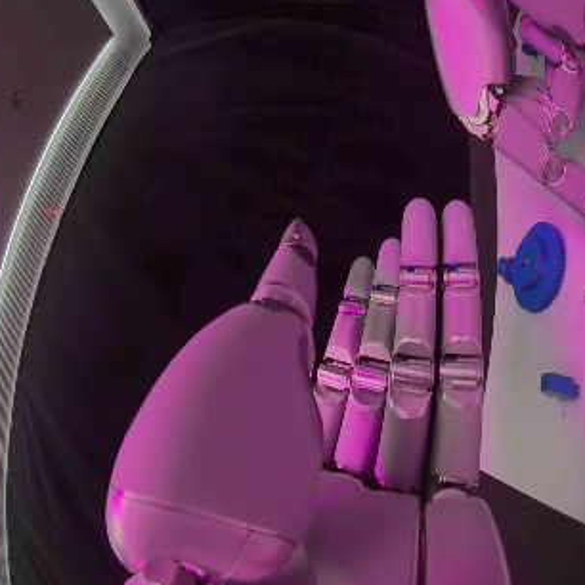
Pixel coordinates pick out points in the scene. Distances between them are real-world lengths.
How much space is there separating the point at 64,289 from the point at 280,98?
3.366ft

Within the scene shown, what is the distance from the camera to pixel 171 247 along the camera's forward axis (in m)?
0.734

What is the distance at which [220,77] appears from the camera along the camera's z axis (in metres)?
0.870

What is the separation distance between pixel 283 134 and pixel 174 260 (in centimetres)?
43.9

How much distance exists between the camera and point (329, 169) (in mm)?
674

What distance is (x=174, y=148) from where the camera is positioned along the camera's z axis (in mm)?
834

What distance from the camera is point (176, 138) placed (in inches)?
33.24

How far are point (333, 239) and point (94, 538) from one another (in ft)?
3.469

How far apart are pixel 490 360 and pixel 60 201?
1.543m

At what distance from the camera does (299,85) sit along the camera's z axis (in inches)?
30.16

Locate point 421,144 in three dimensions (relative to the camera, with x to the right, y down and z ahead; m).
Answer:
(0.347, -0.324, 0.620)

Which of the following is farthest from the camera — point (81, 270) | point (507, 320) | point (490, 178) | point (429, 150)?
point (81, 270)

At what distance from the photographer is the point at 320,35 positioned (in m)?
0.801

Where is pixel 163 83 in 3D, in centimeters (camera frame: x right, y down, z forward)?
(-57.5, -77.8, 96.9)

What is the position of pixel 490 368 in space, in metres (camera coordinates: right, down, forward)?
(0.205, 0.058, 0.220)

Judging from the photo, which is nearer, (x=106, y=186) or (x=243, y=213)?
(x=243, y=213)

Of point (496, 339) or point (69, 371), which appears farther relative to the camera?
point (69, 371)

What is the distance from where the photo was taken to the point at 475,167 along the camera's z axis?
0.321 meters

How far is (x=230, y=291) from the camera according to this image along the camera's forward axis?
660 mm

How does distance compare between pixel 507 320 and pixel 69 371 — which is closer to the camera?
pixel 507 320

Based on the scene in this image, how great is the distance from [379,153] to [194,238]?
0.549 meters

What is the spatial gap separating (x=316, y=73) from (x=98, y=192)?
940mm

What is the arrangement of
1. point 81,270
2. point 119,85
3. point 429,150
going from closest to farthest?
point 429,150, point 81,270, point 119,85
